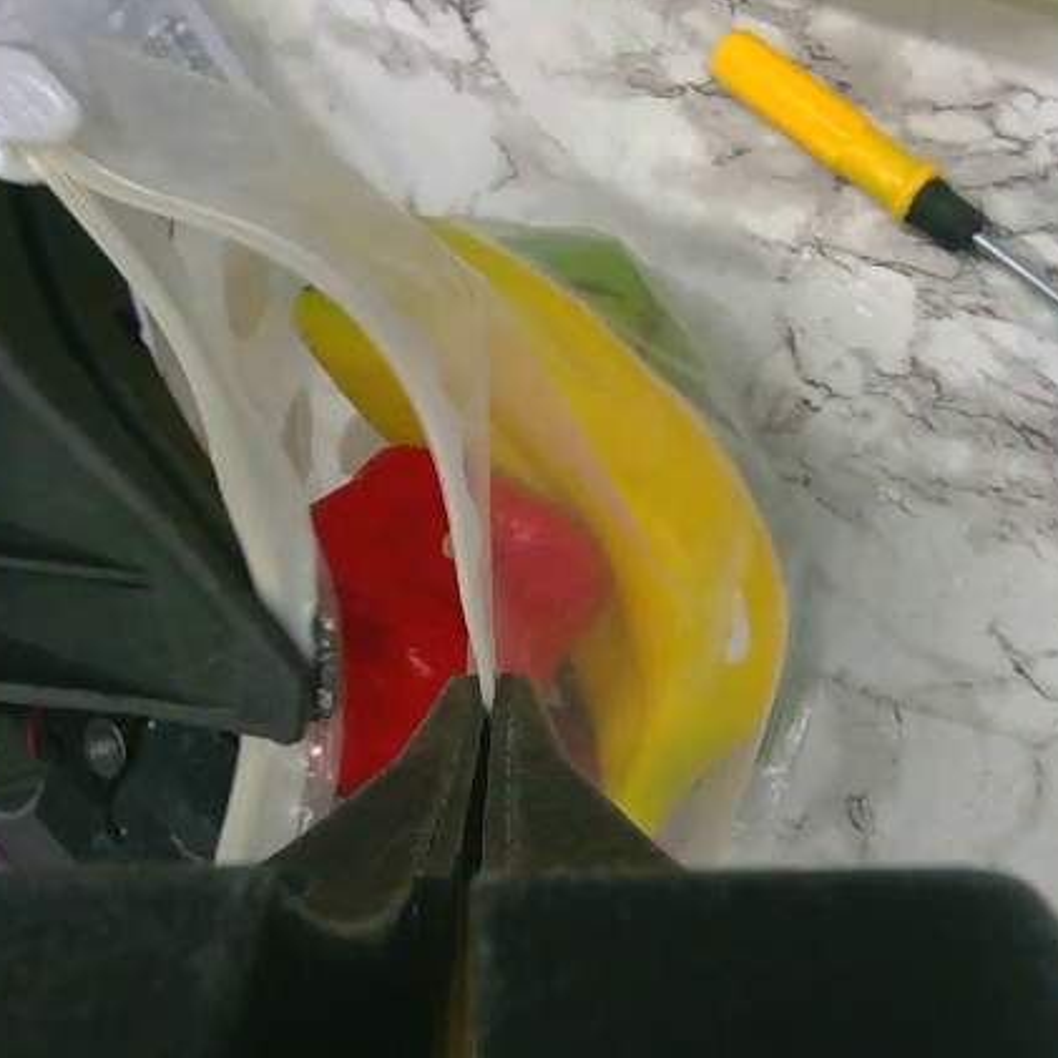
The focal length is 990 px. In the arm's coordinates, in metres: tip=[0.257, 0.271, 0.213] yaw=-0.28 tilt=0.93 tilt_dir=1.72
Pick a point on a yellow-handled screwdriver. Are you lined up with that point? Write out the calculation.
Yellow-handled screwdriver: at (762, 79)
Going straight down, the gripper lands at: (816, 589)
Offset right in the image ≈ -0.011 m
Offset up in the image ≈ 0.156 m
Image right, in the arm's axes = (cos(yaw), sin(yaw)) = (cos(-0.28), sin(-0.28)) = (0.961, -0.276)
Image up, in the arm's axes = (-sin(yaw), cos(yaw)) = (0.276, 0.961)
Move = offset right × image right + offset up × image up = -0.011 × (0.961, -0.276) + 0.156 × (0.276, 0.961) = (0.032, 0.153) m
Goal = tip + move = (0.257, 0.271) + (0.032, 0.153) = (0.289, 0.424) m
Distance to move = √(0.032² + 0.153²) = 0.156 m
Lined up (within 0.02 m)? 0.156 ≥ 0.02, so no
